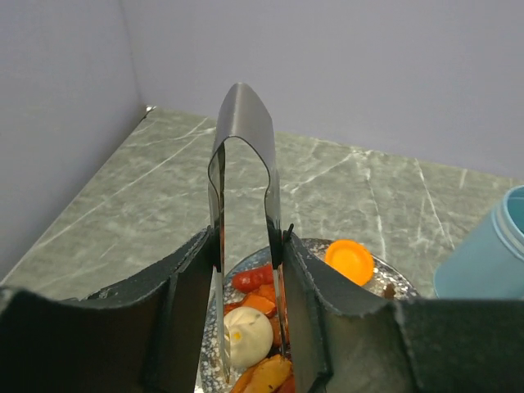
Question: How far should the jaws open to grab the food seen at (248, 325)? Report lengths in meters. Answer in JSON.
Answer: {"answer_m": 0.04}

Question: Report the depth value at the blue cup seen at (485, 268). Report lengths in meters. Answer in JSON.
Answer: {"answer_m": 0.34}

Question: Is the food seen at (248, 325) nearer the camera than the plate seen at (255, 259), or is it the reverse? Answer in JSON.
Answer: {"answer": "food"}

